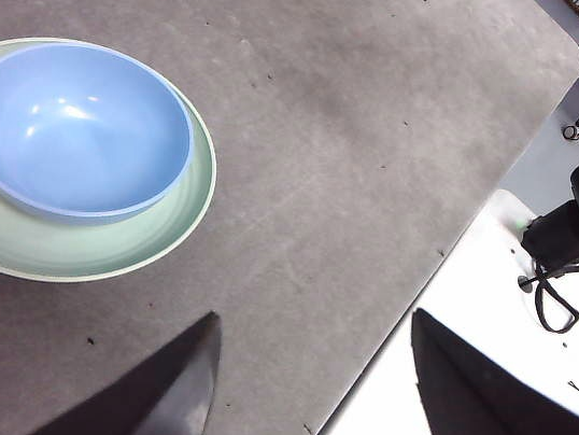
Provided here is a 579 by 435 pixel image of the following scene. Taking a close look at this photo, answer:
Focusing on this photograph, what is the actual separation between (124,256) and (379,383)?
21.6 centimetres

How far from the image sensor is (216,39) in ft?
1.598

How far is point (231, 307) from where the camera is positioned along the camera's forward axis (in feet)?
1.211

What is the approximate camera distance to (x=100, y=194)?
0.363m

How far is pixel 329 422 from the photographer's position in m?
0.357

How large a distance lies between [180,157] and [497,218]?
360 millimetres

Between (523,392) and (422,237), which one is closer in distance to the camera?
(523,392)

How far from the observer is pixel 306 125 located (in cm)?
48.4

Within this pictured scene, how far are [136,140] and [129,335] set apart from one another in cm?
14.6

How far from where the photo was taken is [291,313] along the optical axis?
15.12 inches

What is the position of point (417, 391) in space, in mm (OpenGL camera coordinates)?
(104, -141, -396)

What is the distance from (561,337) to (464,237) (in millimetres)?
139

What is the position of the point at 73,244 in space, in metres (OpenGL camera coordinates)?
(-0.143, -0.018, -0.335)

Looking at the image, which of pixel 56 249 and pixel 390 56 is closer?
pixel 56 249

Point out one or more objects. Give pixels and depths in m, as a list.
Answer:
- blue bowl [74,126]: 0.369 m

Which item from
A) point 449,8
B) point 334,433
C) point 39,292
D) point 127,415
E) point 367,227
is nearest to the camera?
point 127,415

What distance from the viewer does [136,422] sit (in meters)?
0.079

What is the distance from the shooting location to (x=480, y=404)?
0.261ft
